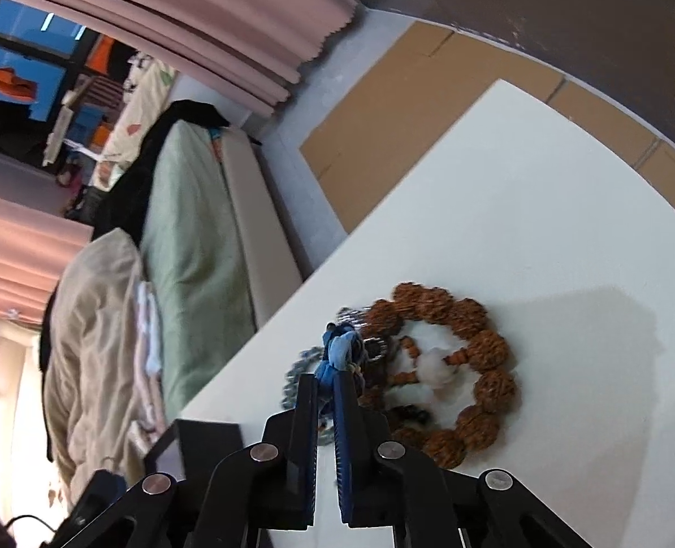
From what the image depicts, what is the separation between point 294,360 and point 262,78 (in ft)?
4.59

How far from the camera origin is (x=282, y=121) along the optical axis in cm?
144.7

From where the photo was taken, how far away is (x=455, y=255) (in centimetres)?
17.3

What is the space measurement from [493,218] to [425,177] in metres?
0.06

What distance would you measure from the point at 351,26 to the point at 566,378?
166.7 cm

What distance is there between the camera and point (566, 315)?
0.12m

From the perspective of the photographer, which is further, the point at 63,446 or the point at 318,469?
the point at 63,446

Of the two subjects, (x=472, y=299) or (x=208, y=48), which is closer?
(x=472, y=299)

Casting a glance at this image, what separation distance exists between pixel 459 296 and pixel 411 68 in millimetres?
1023

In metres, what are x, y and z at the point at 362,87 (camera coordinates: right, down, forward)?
(0.092, -0.646, 1.080)

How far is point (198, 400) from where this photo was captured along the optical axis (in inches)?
12.93

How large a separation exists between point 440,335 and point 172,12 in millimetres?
1462

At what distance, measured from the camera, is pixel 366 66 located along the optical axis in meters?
1.11

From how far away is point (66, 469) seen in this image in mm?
685

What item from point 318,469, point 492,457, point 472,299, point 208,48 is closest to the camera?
point 492,457

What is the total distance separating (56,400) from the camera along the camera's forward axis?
0.66m

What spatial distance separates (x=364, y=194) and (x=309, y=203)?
241 mm

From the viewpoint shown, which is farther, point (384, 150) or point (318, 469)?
point (384, 150)

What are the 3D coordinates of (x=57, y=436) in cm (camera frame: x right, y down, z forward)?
(-78.3, 44.5, 66.1)

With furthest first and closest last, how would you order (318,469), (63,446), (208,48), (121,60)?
1. (121,60)
2. (208,48)
3. (63,446)
4. (318,469)

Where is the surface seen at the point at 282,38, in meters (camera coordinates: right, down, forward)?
(-0.214, -0.995, 1.210)

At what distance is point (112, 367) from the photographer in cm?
48.3

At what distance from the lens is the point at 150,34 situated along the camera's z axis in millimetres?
968
